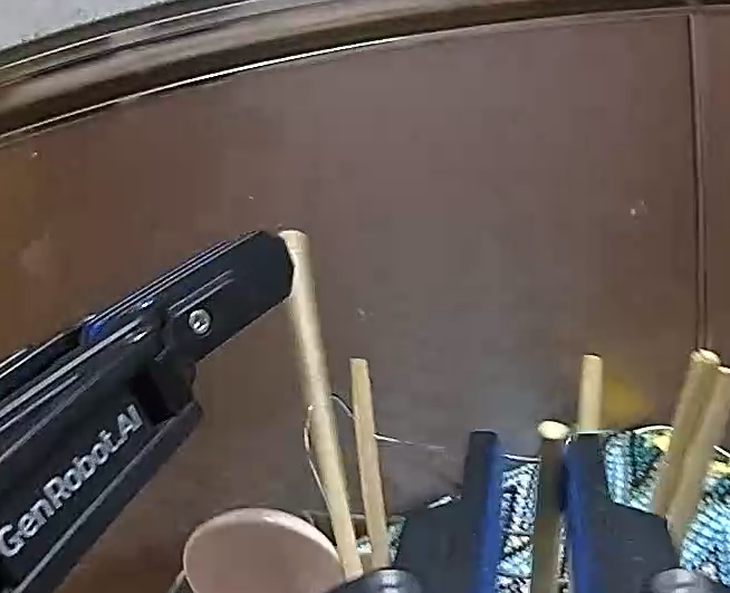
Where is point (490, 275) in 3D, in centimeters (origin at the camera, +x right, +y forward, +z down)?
(6.7, 36.6, -1.1)

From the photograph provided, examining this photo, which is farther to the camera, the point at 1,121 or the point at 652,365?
the point at 652,365

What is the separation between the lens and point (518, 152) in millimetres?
346

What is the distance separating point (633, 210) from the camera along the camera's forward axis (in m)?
0.38

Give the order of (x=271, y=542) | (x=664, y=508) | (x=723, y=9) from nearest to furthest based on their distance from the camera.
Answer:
1. (x=664, y=508)
2. (x=271, y=542)
3. (x=723, y=9)

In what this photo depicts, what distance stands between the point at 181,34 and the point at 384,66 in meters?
0.10

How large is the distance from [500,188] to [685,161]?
0.406 ft

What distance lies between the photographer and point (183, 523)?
14.55 inches

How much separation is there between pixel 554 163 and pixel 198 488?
263mm

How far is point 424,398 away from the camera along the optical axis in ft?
1.25

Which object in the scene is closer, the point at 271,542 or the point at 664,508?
the point at 664,508

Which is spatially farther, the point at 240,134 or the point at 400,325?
the point at 400,325

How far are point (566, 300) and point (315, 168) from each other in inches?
6.51

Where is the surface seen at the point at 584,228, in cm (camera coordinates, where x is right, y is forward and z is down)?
(12.2, 37.1, -3.8)

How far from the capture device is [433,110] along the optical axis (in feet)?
1.08

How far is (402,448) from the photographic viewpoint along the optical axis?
0.39m

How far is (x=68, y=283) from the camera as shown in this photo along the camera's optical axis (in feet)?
1.02

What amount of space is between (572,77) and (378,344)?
175mm

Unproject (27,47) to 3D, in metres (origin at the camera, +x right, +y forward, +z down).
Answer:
(-0.159, 0.270, -0.107)

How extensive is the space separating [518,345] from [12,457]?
332 millimetres

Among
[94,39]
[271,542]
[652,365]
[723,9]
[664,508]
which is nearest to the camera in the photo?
[664,508]

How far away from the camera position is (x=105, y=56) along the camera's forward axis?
0.925ft

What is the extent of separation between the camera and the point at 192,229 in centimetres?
32.0
